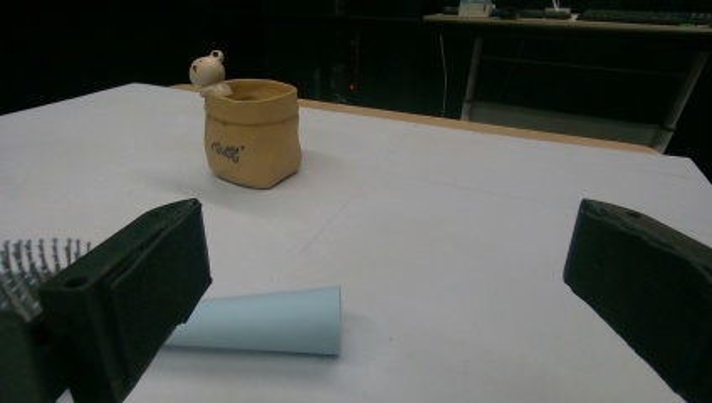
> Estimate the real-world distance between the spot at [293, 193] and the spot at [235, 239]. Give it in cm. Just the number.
7.0
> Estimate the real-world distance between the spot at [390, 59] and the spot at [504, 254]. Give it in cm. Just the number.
149.9
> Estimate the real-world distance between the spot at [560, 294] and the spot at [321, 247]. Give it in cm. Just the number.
14.5
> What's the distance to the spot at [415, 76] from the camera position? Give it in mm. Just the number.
1616
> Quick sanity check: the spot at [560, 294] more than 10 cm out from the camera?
yes
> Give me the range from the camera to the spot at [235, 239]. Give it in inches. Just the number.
9.9
